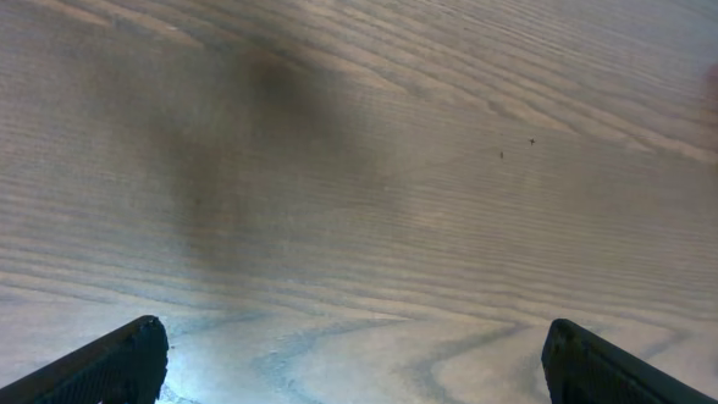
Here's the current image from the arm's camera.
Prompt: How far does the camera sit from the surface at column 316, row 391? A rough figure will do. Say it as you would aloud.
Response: twenty-seven centimetres

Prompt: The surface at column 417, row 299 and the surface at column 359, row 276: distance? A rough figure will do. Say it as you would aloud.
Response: five centimetres

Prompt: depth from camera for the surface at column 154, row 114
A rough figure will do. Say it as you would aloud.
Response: twenty-six centimetres

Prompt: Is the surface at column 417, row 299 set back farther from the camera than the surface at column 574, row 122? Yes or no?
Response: no

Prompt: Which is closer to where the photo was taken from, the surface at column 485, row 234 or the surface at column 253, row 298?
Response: the surface at column 253, row 298

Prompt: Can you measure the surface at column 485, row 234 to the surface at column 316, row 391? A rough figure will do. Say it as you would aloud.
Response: eighteen centimetres

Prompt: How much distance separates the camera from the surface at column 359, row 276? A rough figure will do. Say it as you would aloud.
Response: twenty-nine centimetres

